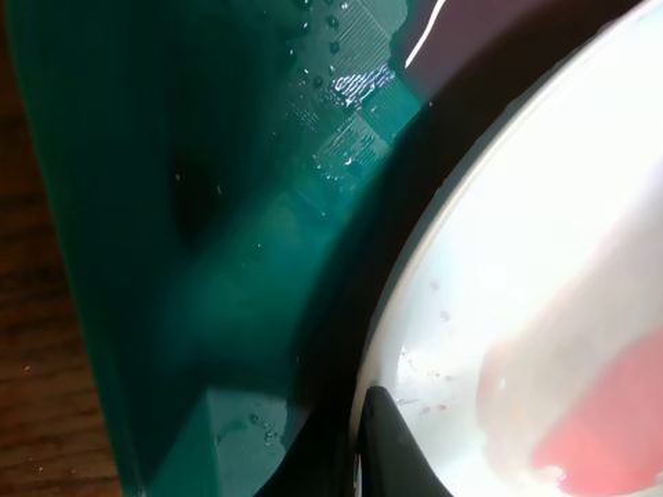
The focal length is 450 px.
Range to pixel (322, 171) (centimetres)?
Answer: It's roughly 8.0 centimetres from the lens.
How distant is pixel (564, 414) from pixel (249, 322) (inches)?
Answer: approx 3.3 inches
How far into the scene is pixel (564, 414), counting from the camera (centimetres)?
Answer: Maybe 11.2 centimetres.
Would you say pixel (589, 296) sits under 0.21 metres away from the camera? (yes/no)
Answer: Yes.
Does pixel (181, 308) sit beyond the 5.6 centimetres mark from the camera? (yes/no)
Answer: Yes.
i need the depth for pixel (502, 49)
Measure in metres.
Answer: I'd estimate 0.077 metres.
